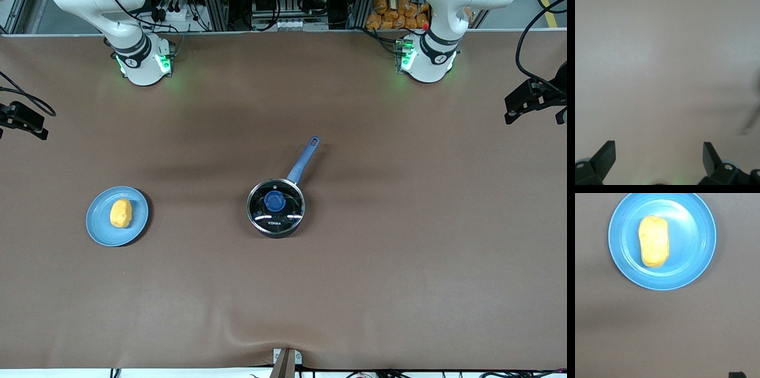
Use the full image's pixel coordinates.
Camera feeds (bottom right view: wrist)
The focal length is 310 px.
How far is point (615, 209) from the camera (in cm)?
58.0
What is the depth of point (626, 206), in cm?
56.6
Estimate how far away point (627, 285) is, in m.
0.60
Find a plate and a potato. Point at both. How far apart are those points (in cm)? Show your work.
Plate: at (691, 233), depth ≈ 57.9 cm
Potato: at (654, 242), depth ≈ 53.6 cm
Gap in the image plane ≈ 7.3 cm
Depth gap = 57.9 − 53.6 = 4.3 cm
Straight-line distance = √(gap in the image plane² + depth gap²) = √(7.3² + 4.3²) = 8.5 cm
